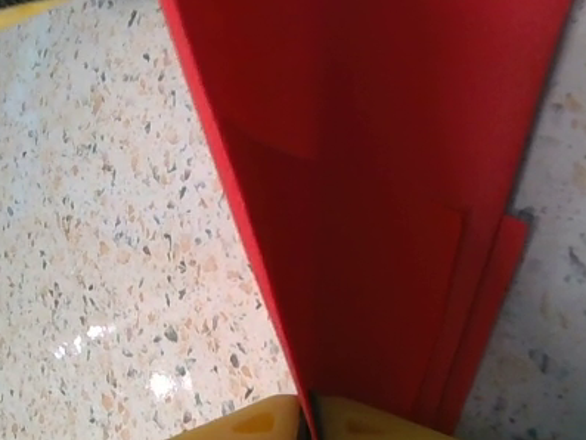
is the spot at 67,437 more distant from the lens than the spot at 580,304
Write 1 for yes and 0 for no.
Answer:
1
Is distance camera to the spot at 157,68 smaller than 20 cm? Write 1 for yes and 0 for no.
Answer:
1
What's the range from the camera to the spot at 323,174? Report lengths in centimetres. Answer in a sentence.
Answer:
The spot at 323,174 sits about 8.7 cm away.
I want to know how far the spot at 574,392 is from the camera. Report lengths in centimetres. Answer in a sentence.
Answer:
The depth is 7.3 cm.
